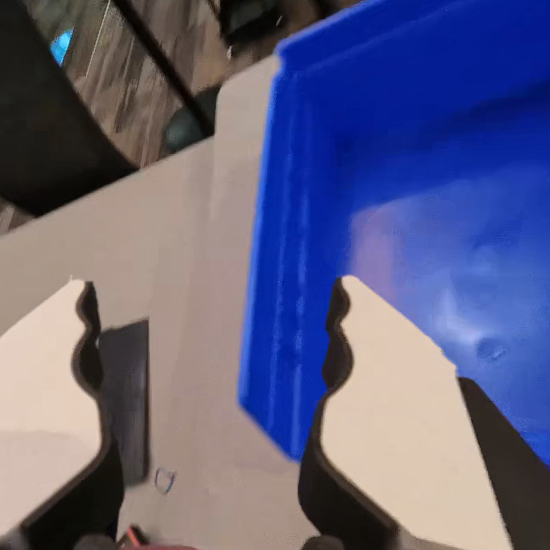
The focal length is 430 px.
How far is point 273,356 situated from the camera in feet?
0.76

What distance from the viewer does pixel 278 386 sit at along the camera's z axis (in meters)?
0.23

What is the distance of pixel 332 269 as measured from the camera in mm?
338

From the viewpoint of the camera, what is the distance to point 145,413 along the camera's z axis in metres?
0.40

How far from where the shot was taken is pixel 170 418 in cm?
39.4

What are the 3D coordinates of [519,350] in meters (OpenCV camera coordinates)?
(0.133, 0.045, 0.261)

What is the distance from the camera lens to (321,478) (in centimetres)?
6.8

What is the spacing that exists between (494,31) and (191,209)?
0.34m

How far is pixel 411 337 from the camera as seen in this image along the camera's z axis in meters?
0.10

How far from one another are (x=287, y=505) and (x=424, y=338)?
0.21 m

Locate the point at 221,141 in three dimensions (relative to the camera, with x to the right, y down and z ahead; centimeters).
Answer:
(-6.6, -14.6, 50.0)

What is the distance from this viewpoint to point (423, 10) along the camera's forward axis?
32.0cm

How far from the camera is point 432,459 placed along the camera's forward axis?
0.239ft

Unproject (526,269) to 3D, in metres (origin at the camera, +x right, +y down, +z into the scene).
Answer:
(0.146, 0.000, 0.285)
